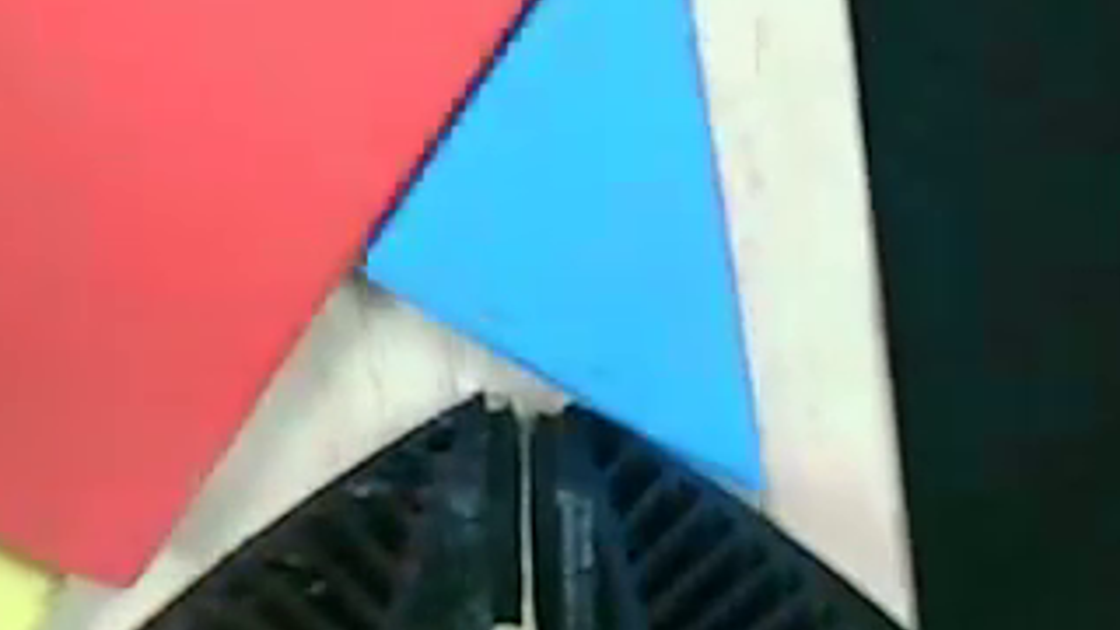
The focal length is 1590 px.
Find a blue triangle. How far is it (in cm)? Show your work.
Position in the image: (558, 232)
Edges: (392, 216), (713, 164)
Size in pixels = √((713 − 392)² + (216 − 164)²) = 325 px
Physical size ≈ 2.4 cm
Depth = focal length × physical size / size in pixels = 1590 × 2.4 / 325 = 11.7 cm
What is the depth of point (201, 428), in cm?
12.1
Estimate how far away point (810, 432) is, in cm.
12.9
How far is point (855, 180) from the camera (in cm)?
12.1
